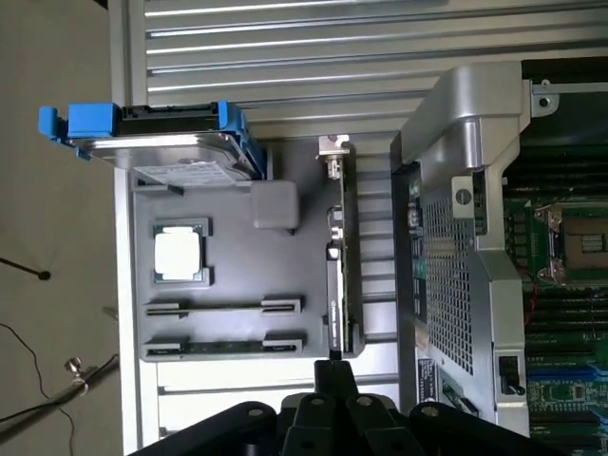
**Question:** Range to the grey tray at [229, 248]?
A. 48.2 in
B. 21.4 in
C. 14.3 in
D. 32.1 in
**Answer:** C. 14.3 in

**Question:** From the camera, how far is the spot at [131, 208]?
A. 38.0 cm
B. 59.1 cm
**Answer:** A. 38.0 cm

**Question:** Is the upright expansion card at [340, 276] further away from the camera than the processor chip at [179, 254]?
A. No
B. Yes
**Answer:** A. No

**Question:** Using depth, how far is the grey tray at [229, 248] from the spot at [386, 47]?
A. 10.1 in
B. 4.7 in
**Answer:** A. 10.1 in

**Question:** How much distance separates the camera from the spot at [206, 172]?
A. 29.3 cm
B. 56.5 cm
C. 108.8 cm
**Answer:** A. 29.3 cm

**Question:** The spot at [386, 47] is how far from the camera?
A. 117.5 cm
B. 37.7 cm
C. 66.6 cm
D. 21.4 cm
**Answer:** B. 37.7 cm

